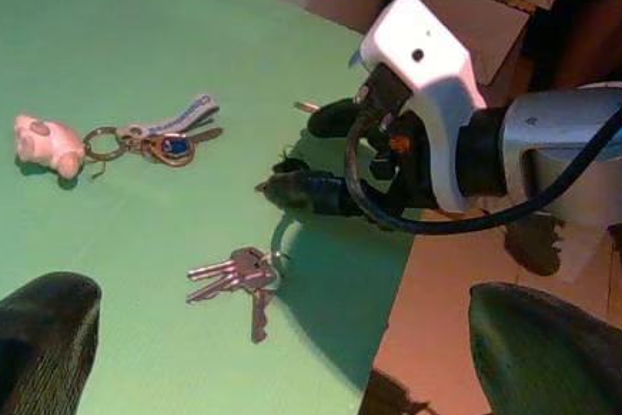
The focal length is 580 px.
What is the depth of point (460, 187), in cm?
29.8
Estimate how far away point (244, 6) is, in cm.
49.4
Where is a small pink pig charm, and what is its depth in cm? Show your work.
Pixel: (47, 141)
Edges: (14, 133), (83, 158)
Size in pixels = √((83 - 14)² + (158 - 133)²) = 73 px
Physical size ≈ 4.2 cm
Distance = focal length · physical size / size in pixels = 580 · 4.2 / 73 = 33.4 cm
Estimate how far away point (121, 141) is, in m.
0.366
